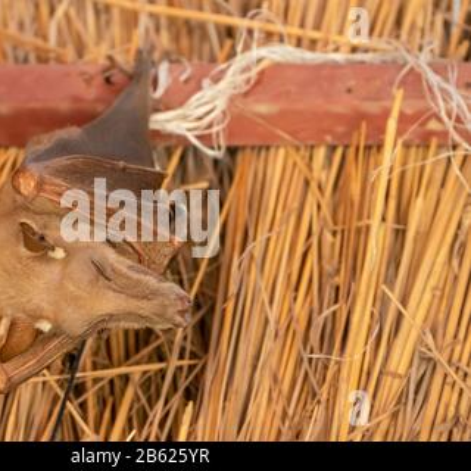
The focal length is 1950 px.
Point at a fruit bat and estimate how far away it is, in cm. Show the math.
Position in the image: (77, 268)
Edge pixels: (6, 392), (142, 50)
Size in pixels = √((142 - 6)² + (392 - 50)²) = 368 px
Actual size ≈ 16.0 cm
Distance = focal length · actual size / size in pixels = 1950 · 16.0 / 368 = 84.8 cm
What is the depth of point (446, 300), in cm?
94.9
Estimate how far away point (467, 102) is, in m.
0.96
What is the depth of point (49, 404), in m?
0.97
